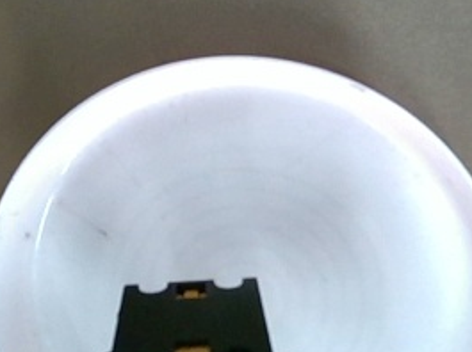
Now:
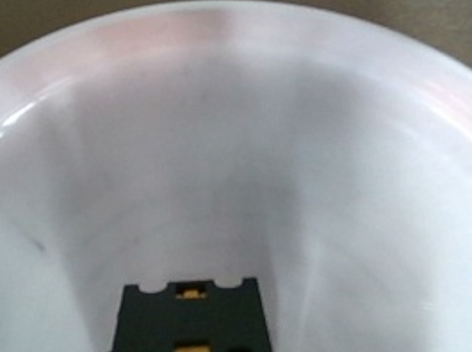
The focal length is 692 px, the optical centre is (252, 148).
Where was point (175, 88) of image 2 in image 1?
[175, 118]
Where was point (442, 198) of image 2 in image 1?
[363, 162]
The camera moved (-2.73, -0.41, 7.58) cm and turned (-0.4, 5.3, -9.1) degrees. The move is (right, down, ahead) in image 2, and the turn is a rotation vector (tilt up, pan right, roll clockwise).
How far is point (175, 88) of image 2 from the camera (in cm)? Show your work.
Match in image 1: (175, 118)
Lens distortion: small
Corrected for the turn = (175, 118) rotated by (0.4, -5.3, 9.1) degrees = (116, 96)
Shift in x = 116 − 175 = -59 px
Pixels from centre = 116 − 252 = -136 px
Depth = (focal length × move right − pixels from centre × move ahead) ÷ shift = (692 × (-2.73) − (-136) × 7.58) ÷ (-59) = (-1889.16 − (-1030.88)) ÷ (-59) = -858.28 ÷ (-59) = 14.5 cm
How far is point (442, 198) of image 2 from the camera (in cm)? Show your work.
Match in image 1: (363, 162)
Lens distortion: small
Corrected for the turn = (363, 162) rotated by (0.4, -5.3, 9.1) degrees = (295, 169)
Shift in x = 295 − 442 = -147 px
Pixels from centre = 295 − 252 = 43 px
Depth = (focal length × move right − pixels from centre × move ahead) ÷ shift = (692 × (-2.73) − 43 × 7.58) ÷ (-147) = (-1889.16 − 325.94) ÷ (-147) = -2215.1 ÷ (-147) = 15.1 cm
